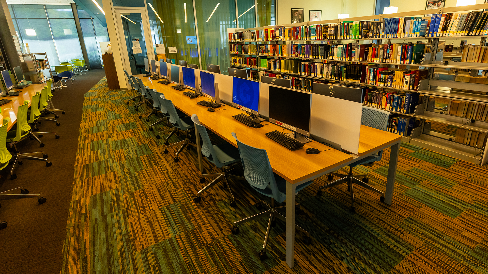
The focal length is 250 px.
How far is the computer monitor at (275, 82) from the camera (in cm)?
300.8
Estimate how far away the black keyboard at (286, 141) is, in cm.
233.2
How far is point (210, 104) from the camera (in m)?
3.775
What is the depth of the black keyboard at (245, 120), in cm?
298.2
